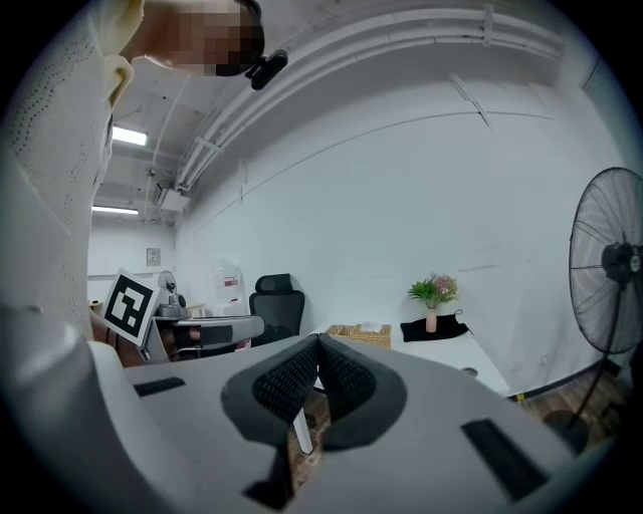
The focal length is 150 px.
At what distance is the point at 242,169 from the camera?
167.5 centimetres

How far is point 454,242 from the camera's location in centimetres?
71.0

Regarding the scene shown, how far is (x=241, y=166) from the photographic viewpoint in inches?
65.92

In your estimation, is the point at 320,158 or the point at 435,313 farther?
the point at 320,158

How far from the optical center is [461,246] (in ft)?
2.263

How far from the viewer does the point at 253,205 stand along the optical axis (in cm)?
154.1

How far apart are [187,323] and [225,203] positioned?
228.3 centimetres

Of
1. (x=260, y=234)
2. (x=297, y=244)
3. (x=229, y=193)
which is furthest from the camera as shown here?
(x=229, y=193)

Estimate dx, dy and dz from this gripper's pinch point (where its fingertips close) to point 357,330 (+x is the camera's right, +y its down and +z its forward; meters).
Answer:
(0.172, 0.282, 0.555)

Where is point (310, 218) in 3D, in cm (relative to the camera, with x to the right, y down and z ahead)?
(-8.6, -32.5, 118.1)

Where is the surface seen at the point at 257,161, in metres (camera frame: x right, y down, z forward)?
(-0.757, -1.162, 1.539)

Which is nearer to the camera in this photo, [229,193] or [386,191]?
[386,191]

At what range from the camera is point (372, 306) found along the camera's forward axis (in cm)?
94.7

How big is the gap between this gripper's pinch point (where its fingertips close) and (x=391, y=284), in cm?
90.9

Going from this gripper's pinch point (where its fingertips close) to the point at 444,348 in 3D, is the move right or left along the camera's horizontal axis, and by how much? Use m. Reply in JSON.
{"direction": "right", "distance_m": 0.531}

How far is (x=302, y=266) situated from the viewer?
47.86 inches

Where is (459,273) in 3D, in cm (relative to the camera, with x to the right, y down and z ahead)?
(79.2, 8.3, 69.5)

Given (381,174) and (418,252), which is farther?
(381,174)

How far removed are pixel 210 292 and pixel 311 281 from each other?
1987 millimetres

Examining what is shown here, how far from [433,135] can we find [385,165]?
42.0cm

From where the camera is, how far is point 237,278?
1.623 meters

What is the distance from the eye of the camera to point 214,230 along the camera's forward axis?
6.661ft

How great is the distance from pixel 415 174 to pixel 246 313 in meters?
2.033

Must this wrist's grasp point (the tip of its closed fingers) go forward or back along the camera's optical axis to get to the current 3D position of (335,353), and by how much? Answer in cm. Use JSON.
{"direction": "back", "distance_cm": 2.1}

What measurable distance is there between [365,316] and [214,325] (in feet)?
3.199

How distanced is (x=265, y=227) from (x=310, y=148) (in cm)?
85.9

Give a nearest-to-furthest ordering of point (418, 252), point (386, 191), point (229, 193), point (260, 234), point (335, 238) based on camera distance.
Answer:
1. point (418, 252)
2. point (386, 191)
3. point (335, 238)
4. point (260, 234)
5. point (229, 193)
